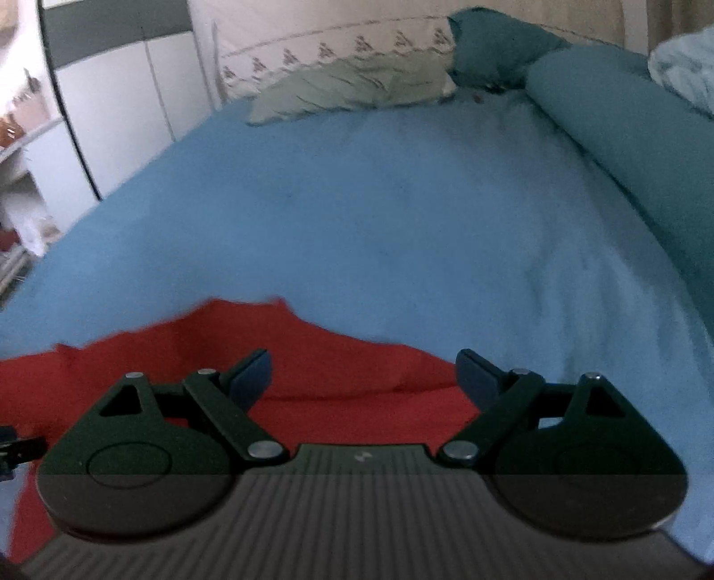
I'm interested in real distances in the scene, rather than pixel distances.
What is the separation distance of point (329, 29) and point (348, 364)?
1.286 m

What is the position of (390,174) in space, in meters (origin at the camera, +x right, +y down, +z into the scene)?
(0.049, -0.191, 0.572)

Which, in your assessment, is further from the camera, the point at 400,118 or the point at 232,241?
the point at 400,118

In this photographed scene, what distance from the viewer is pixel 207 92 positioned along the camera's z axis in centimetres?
133.7

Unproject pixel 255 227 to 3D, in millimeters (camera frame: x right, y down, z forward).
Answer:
(-168, -83, 493)

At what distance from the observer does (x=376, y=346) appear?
282mm

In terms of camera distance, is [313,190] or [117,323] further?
[313,190]

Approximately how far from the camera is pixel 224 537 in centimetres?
3.5

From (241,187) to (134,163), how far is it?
75.8 centimetres

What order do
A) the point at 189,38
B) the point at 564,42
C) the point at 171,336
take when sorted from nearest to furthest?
the point at 171,336 → the point at 564,42 → the point at 189,38

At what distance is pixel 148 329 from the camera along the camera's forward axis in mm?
335

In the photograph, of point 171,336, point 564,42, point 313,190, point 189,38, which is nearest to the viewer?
point 171,336

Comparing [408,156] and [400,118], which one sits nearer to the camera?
[408,156]

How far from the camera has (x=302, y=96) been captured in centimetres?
87.8

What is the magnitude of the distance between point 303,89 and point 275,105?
0.099 meters

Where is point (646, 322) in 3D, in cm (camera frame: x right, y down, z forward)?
(29.4, 4.4, 24.9)

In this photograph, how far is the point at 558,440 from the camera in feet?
0.177

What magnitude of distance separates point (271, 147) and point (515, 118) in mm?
651

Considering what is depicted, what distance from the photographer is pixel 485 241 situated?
1.280ft

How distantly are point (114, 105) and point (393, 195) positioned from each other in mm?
1124

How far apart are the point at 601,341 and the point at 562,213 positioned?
23.3 cm

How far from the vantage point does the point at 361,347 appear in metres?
0.285

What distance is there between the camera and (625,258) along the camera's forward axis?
0.322 m
